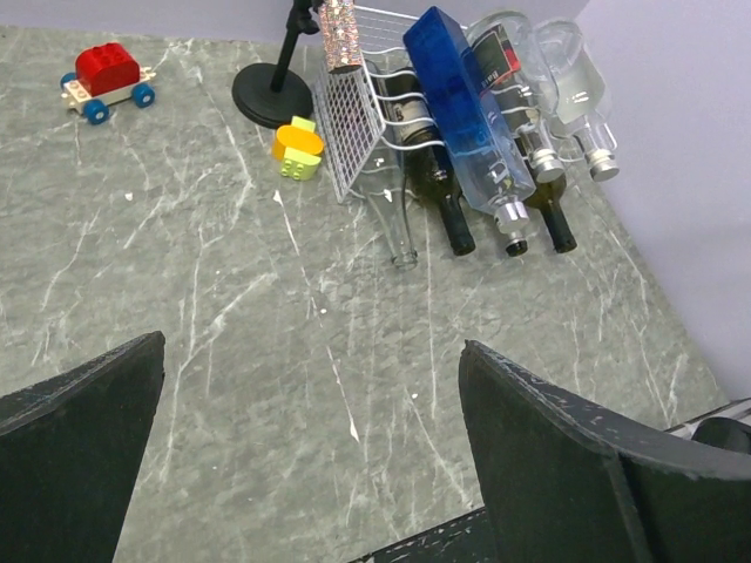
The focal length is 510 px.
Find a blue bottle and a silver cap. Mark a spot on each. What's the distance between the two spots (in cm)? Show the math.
Blue bottle: pixel (489, 169), depth ~ 60.6 cm
Silver cap: pixel (511, 214), depth ~ 55.7 cm
Difference across the image ~ 6.1 cm
Depth difference = 60.6 - 55.7 = 4.9 cm
Straight-line distance = sqrt(difference across the image**2 + depth difference**2) = sqrt(6.1**2 + 4.9**2) = 7.8 cm
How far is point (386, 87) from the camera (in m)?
0.686
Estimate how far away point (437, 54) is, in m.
0.645
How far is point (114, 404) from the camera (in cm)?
11.2
